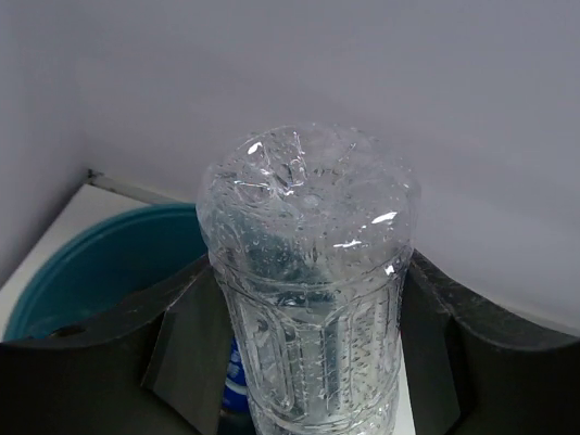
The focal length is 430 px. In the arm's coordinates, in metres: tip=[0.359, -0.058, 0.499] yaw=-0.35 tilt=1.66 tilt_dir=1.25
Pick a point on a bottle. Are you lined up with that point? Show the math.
Bottle: pixel (305, 210)
Where the gripper would land, going straight down: (317, 251)
Error right in the image ≈ -0.009 m
Error up in the image ≈ 0.002 m
Image right, in the arm's axes = (cos(yaw), sin(yaw)) = (cos(-0.35), sin(-0.35)) = (0.939, -0.343)
Image up, in the arm's axes = (-sin(yaw), cos(yaw)) = (0.343, 0.939)
Move = error right × image right + error up × image up = -0.009 × (0.939, -0.343) + 0.002 × (0.343, 0.939) = (-0.008, 0.005) m
New position = tip + move = (0.359, -0.058) + (-0.008, 0.005) = (0.351, -0.053) m
Distance to move = √((-0.008)² + 0.005²) = 0.009 m
Lined up (within 0.02 m)? 0.009 < 0.02, so yes
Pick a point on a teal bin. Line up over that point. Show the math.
Teal bin: pixel (131, 251)
Where the gripper would land, going straight down: (317, 251)
Error right in the image ≈ -0.107 m
Error up in the image ≈ 0.155 m
Image right, in the arm's axes = (cos(yaw), sin(yaw)) = (cos(-0.35), sin(-0.35)) = (0.939, -0.343)
Image up, in the arm's axes = (-sin(yaw), cos(yaw)) = (0.343, 0.939)
Move = error right × image right + error up × image up = -0.107 × (0.939, -0.343) + 0.155 × (0.343, 0.939) = (-0.047, 0.182) m
New position = tip + move = (0.359, -0.058) + (-0.047, 0.182) = (0.312, 0.124) m
Distance to move = √((-0.047)² + 0.182²) = 0.188 m
Lined up before moving (within 0.02 m)? 0.188 ≥ 0.02, so no
